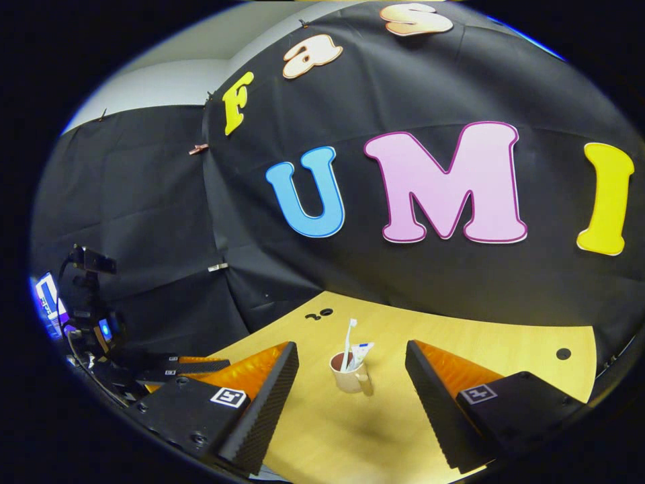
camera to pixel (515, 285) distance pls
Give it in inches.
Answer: 14.2
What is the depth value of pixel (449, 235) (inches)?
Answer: 17.4
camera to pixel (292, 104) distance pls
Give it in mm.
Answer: 545
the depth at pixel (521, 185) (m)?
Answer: 0.279
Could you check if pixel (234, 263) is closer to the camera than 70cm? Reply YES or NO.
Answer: NO
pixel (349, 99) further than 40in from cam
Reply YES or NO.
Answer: NO
